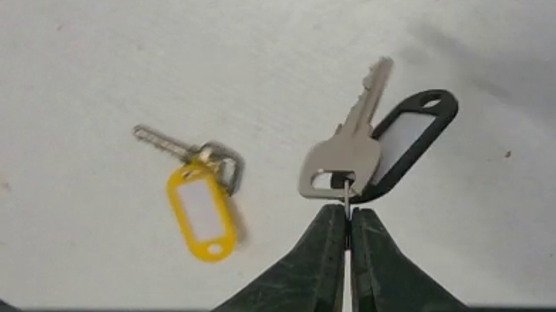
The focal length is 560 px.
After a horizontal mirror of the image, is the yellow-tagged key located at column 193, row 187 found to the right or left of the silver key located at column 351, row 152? right
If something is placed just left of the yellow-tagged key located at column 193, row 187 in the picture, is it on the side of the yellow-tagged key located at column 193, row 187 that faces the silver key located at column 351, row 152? no
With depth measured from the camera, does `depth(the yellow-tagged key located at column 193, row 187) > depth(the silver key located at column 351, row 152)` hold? yes
